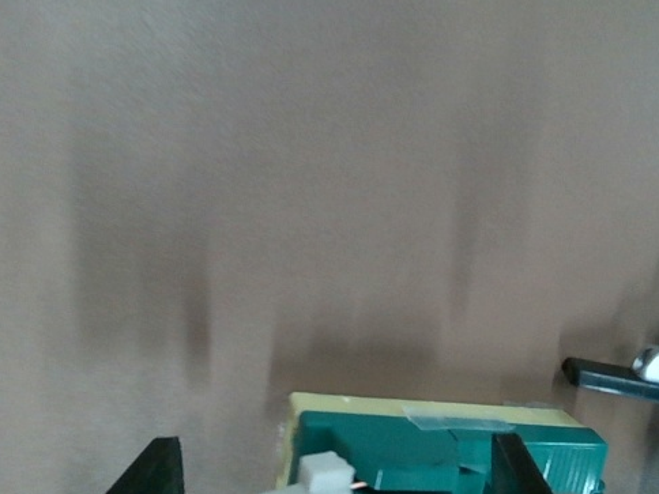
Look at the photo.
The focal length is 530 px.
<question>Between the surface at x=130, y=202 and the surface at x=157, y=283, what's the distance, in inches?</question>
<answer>1.1</answer>
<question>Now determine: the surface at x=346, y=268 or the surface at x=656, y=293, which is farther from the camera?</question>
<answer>surface at x=656, y=293</answer>
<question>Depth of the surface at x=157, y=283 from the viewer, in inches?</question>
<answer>7.0</answer>
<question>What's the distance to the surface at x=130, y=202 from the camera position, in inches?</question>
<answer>6.8</answer>
